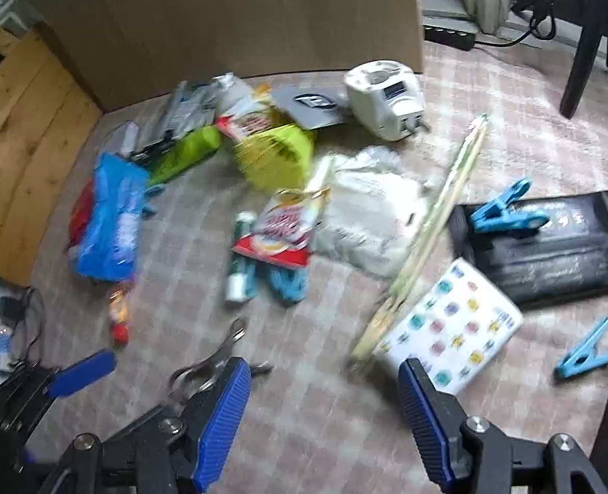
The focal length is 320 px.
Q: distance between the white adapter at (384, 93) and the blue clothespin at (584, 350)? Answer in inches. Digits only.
9
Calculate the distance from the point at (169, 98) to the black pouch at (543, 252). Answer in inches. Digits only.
17
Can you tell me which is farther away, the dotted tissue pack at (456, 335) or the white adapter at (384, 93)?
white adapter
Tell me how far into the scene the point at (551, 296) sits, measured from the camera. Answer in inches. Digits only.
6
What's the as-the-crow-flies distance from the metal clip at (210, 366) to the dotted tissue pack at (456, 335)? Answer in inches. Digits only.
7
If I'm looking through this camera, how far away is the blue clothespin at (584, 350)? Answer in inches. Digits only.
5
